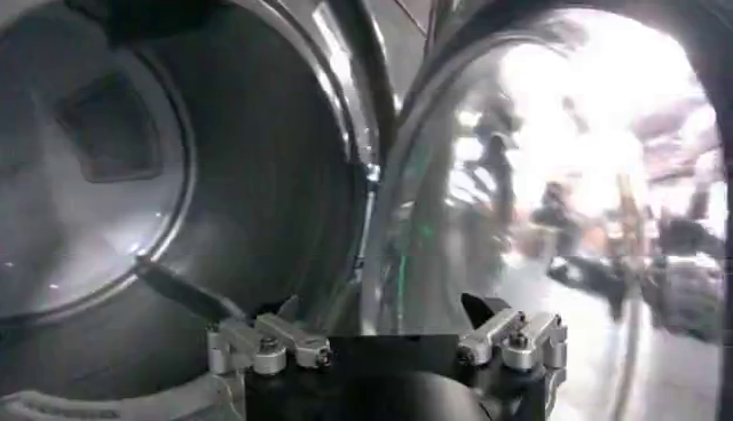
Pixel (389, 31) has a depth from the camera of 19.9in.
